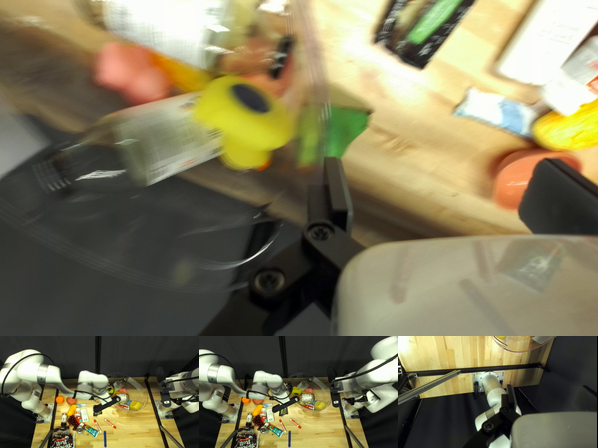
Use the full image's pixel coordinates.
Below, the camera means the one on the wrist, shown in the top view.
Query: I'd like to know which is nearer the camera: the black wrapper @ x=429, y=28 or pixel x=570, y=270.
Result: pixel x=570, y=270
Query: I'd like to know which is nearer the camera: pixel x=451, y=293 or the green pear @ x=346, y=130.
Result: pixel x=451, y=293
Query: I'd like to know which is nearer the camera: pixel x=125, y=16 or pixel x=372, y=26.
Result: pixel x=125, y=16
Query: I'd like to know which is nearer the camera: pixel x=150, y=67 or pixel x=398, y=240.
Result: pixel x=150, y=67
